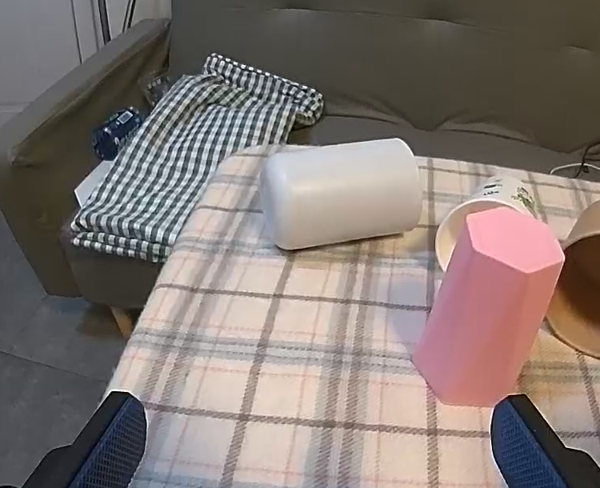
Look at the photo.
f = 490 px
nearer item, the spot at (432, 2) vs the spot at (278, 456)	spot at (278, 456)
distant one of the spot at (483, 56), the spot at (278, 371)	spot at (483, 56)
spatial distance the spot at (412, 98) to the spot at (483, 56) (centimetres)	17
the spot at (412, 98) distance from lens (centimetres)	96
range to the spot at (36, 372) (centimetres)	85
